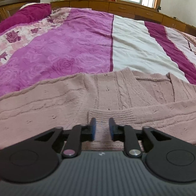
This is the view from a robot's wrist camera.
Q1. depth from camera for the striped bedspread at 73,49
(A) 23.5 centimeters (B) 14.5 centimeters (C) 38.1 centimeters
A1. C

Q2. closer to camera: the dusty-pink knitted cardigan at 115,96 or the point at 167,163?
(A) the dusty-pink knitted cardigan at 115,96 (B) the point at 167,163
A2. B

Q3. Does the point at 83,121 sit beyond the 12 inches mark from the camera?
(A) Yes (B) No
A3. B

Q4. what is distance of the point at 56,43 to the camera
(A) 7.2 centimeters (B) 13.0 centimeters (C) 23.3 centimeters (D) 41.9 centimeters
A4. D

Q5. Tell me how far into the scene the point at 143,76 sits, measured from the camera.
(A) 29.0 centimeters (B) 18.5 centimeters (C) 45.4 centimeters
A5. A

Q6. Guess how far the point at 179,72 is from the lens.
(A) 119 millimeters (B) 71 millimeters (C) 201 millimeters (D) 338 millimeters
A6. D

